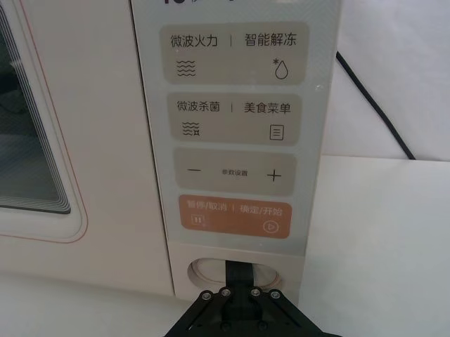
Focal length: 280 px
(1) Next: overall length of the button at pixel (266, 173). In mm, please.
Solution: 58 millimeters, roughly.
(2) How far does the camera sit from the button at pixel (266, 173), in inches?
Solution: Somewhere near 5.1 inches.
